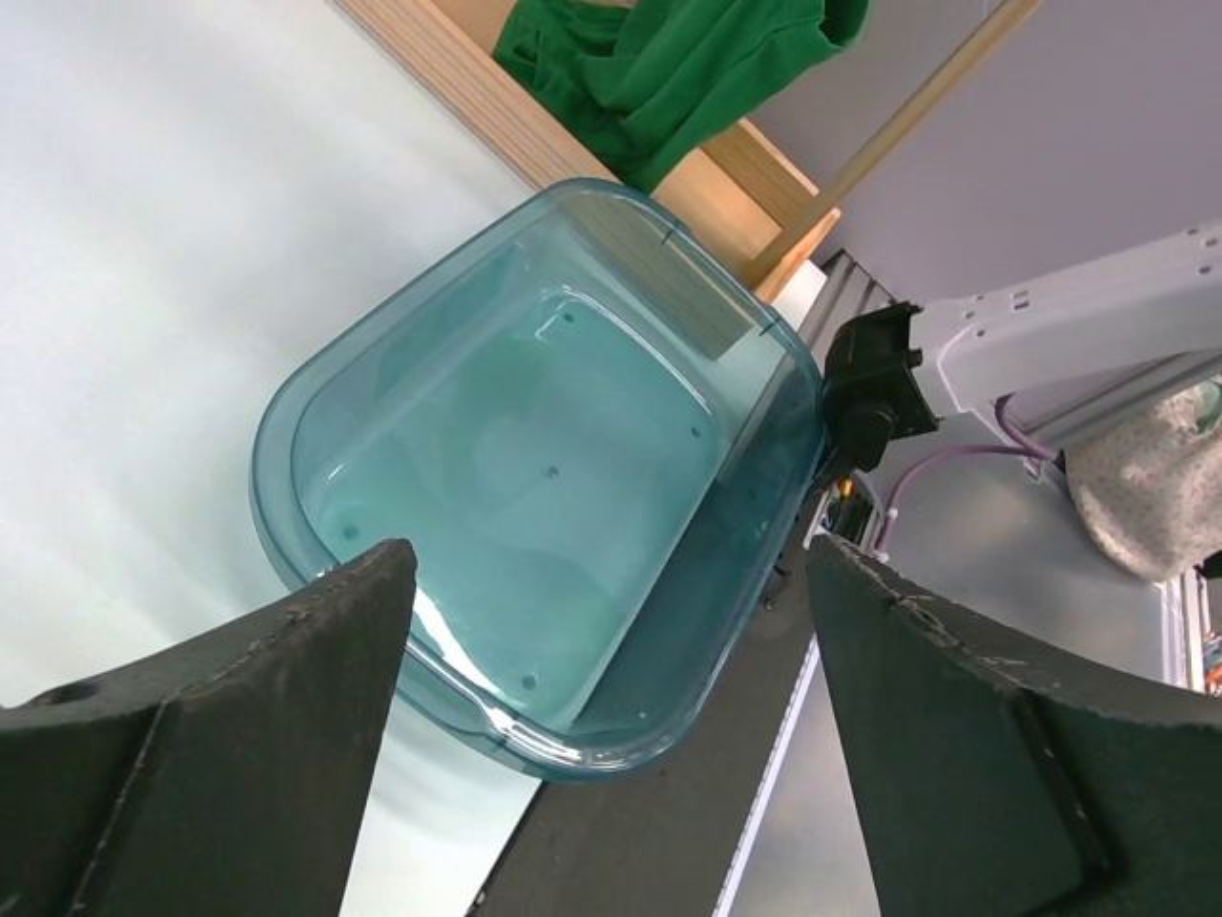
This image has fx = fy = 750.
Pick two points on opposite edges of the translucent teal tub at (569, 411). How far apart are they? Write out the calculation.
Physical size ≈ 25.0 cm
Edges: (383, 305), (732, 644)
Size in the image = √((732 - 383)² + (644 - 305)²) = 487 px
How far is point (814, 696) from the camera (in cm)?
50.8
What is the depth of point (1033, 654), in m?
0.09
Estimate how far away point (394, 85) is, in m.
0.58
